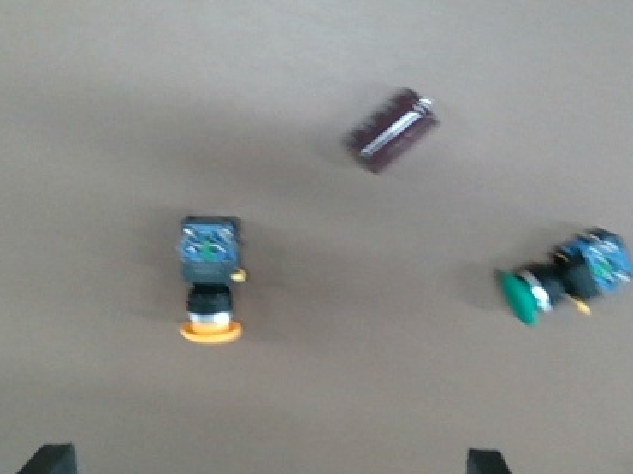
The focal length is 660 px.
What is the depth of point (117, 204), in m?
0.434
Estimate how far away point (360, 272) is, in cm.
44.9
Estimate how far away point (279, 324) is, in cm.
45.5
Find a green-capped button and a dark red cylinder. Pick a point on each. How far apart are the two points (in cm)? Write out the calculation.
Green-capped button: pixel (560, 279), depth ≈ 42.9 cm
Dark red cylinder: pixel (389, 132), depth ≈ 40.4 cm
Offset in the image plane ≈ 14.6 cm
Depth offset = 42.9 - 40.4 = 2.5 cm
Distance = √(offset in the image plane² + depth offset²) = √(14.6² + 2.5²) = 14.8 cm
